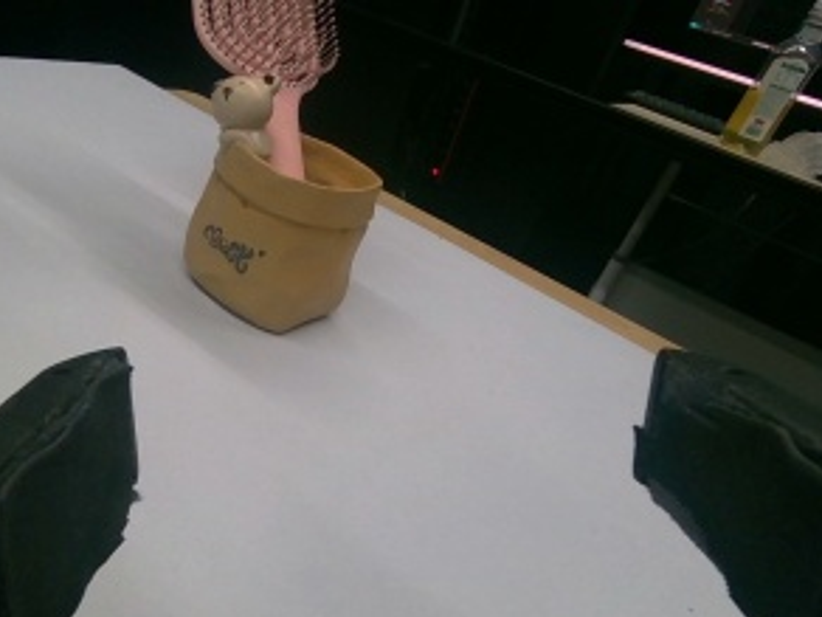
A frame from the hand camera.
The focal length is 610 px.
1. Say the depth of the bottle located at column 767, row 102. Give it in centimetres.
about 107.7 centimetres
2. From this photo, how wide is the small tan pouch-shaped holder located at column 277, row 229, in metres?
about 0.077 metres
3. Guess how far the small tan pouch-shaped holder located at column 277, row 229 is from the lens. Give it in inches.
about 10.6 inches
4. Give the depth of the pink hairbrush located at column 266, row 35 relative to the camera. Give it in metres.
about 0.302 metres
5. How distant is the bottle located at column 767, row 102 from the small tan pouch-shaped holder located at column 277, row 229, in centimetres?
about 118.9 centimetres
